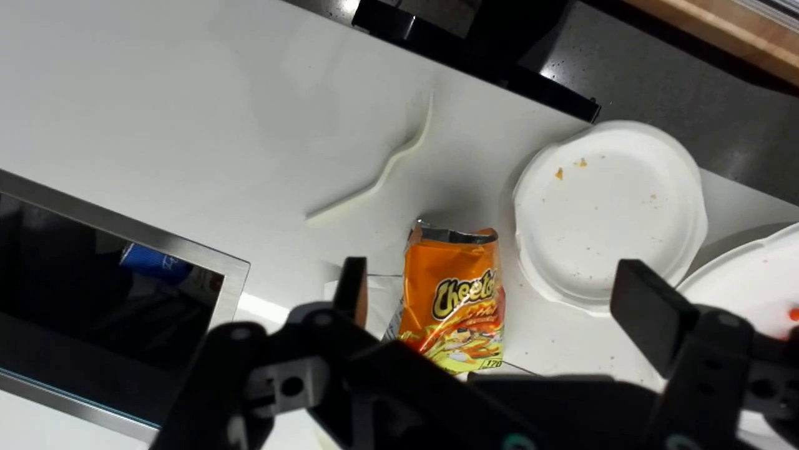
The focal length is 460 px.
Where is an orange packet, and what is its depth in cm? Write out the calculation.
Position in the image: (455, 294)
Opposite edges: (403, 294), (504, 304)
Span in the image = √((504 - 403)² + (304 - 294)²) = 101 px
Actual span ≈ 7.0 cm
Depth = focal length × actual span / span in the image = 460 × 7.0 / 101 = 31.9 cm
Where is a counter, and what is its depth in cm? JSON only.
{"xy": [155, 113], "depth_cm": 36.0}
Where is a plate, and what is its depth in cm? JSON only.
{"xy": [743, 275], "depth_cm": 36.0}
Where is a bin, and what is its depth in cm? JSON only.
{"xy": [235, 281], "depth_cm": 37.9}
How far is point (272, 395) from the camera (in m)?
0.111
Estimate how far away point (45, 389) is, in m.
0.404
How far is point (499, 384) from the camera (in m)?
0.095
